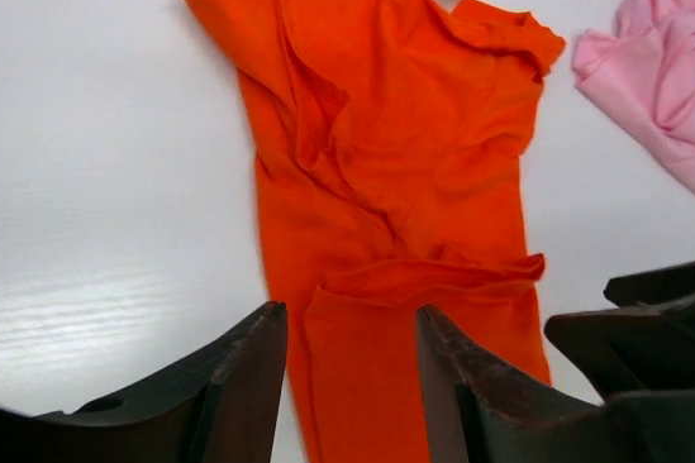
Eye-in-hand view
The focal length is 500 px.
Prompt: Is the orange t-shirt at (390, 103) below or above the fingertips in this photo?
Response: above

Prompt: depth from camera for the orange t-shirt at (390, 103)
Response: 0.345 m

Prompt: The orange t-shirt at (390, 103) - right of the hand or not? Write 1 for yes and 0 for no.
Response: 1

